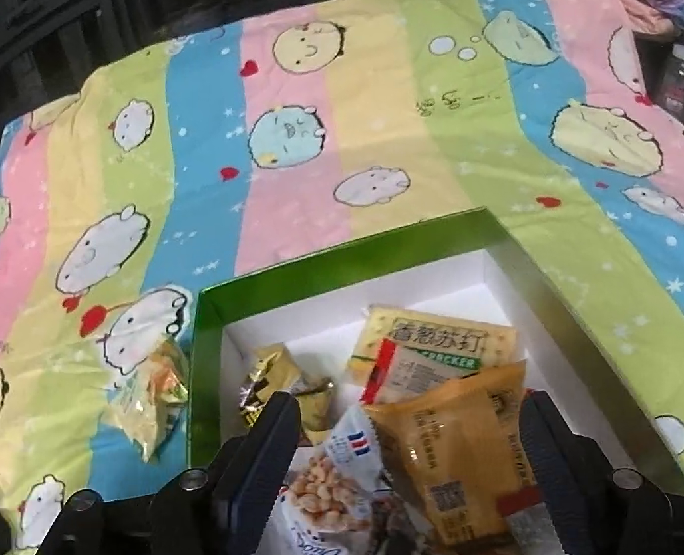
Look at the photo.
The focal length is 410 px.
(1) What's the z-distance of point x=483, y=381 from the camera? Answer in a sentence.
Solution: Point x=483, y=381 appears at a camera distance of 18.0 cm.
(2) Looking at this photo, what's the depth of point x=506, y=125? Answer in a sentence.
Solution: Point x=506, y=125 has a depth from the camera of 48.9 cm.
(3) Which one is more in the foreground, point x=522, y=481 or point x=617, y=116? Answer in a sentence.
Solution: Between point x=522, y=481 and point x=617, y=116, the lens is nearest to point x=522, y=481.
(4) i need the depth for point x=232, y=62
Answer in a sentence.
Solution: Measured from the camera, point x=232, y=62 is 53.2 cm away.
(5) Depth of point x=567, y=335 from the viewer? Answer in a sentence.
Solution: The depth of point x=567, y=335 is 18.8 cm.
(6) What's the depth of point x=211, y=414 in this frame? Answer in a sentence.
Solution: In camera coordinates, point x=211, y=414 has a depth of 21.2 cm.
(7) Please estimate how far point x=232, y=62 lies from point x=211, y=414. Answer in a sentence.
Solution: The distance of point x=232, y=62 from point x=211, y=414 is about 51.1 cm.
